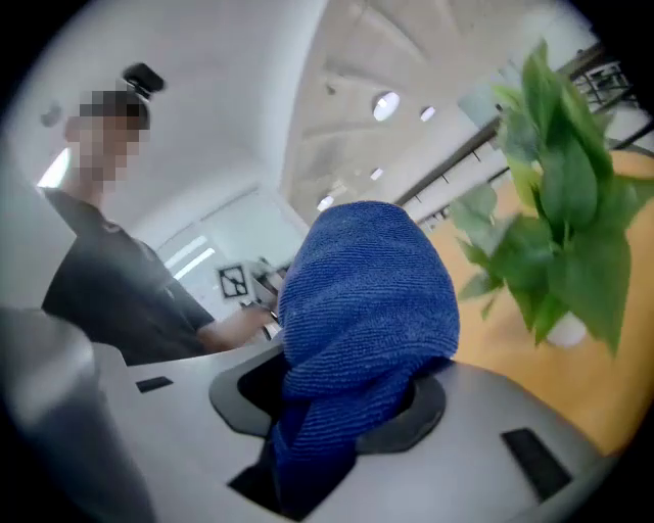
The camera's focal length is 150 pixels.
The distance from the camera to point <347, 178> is 210 inches.
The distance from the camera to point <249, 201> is 72 inches.
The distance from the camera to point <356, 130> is 152 inches.
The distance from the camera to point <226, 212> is 66 inches.
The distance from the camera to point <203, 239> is 59 inches.
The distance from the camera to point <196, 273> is 55 inches.
